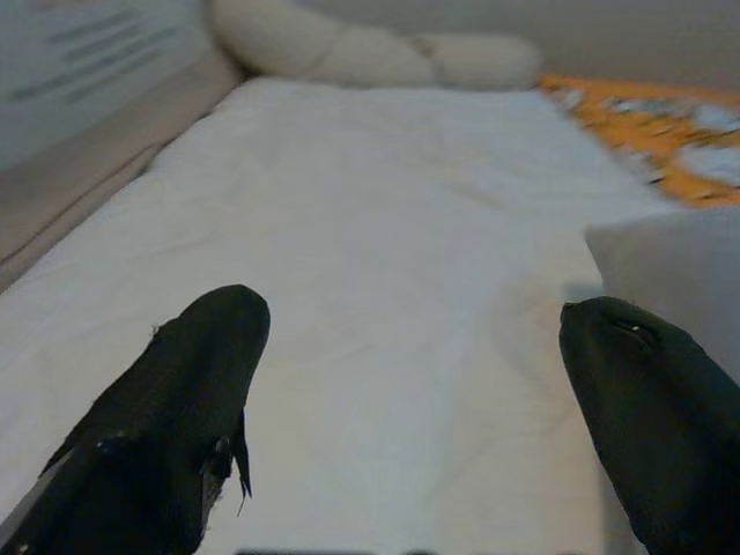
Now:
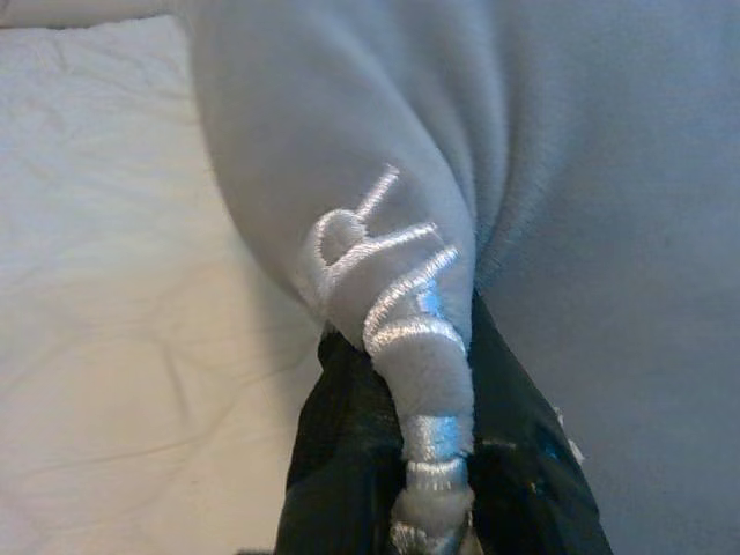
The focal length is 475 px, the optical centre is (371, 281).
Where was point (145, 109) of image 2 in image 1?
[414, 166]
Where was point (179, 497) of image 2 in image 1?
[459, 502]
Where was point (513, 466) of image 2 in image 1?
on the gripper
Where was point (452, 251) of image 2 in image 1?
out of view
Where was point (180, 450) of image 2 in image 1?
[459, 462]
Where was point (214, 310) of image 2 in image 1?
[482, 353]
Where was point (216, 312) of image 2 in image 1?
[484, 356]
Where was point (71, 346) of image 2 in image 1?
[367, 344]
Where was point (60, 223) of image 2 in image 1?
[353, 243]
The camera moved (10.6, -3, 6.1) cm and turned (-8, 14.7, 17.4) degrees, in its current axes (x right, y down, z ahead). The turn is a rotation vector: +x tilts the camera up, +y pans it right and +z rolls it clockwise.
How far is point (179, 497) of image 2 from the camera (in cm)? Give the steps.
In image 1: (459, 502)
Lens distortion: small
Corrected for the turn = (459, 502) rotated by (8, -14.7, -17.4) degrees = (384, 406)
Shift in x = 384 - 179 = 205 px
Pixels from centre = 384 - 371 = 13 px
Depth = (focal length * move right - pixels from centre * move ahead) / shift = (475 * 10.6 - 13 * 6.1) / 205 = (5035 - 79.3) / 205 = 4955.7 / 205 = 24.2 cm
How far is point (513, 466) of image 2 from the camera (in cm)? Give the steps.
In image 1: it moves with the camera, so can't triangulate
Estimated depth: about 5.6 cm
